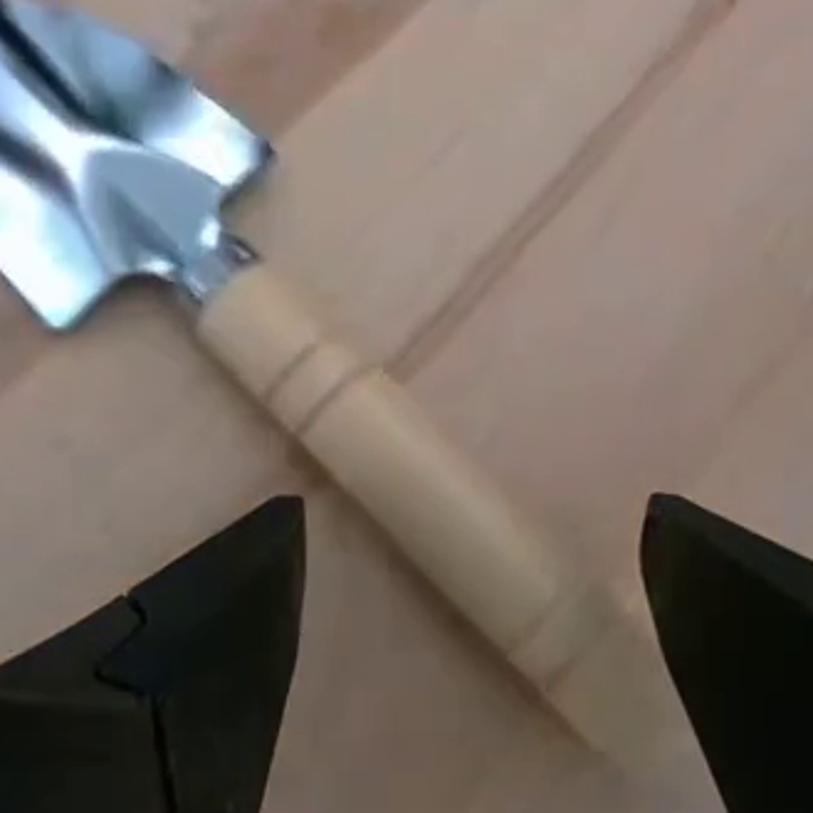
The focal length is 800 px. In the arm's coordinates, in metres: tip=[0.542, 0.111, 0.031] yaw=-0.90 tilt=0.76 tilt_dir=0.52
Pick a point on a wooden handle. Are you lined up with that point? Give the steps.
Wooden handle: at (554, 623)
Where the gripper would land, going straight down: (462, 535)
Gap right in the image ~ 0.013 m
Gap up in the image ~ -0.012 m
Image right, in the arm's axes = (cos(yaw), sin(yaw)) = (cos(-0.90), sin(-0.90)) = (0.622, -0.783)
Image up, in the arm's axes = (-sin(yaw), cos(yaw)) = (0.783, 0.622)
Move = gap right * image right + gap up * image up = 0.013 * (0.622, -0.783) + (-0.012) * (0.783, 0.622) = (-0.001, -0.018) m
Target = tip + move = (0.542, 0.111) + (-0.001, -0.018) = (0.541, 0.093) m
Distance to move = sqrt((-0.001)**2 + (-0.018)**2) = 0.018 m
Lined up (within 0.02 m)? 0.018 < 0.02, so yes
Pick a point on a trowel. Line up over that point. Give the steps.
Trowel: at (87, 159)
Where the gripper would land, going straight down: (462, 535)
Gap right in the image ~ -0.060 m
Gap up in the image ~ 0.059 m
Image right, in the arm's axes = (cos(yaw), sin(yaw)) = (cos(-0.90), sin(-0.90)) = (0.622, -0.783)
Image up, in the arm's axes = (-sin(yaw), cos(yaw)) = (0.783, 0.622)
Move = gap right * image right + gap up * image up = -0.060 * (0.622, -0.783) + 0.059 * (0.783, 0.622) = (0.009, 0.084) m
Target = tip + move = (0.542, 0.111) + (0.009, 0.084) = (0.551, 0.195) m
Distance to move = sqrt(0.009**2 + 0.084**2) = 0.084 m
Already lined up (within 0.02 m)? 0.084 >= 0.02, so no
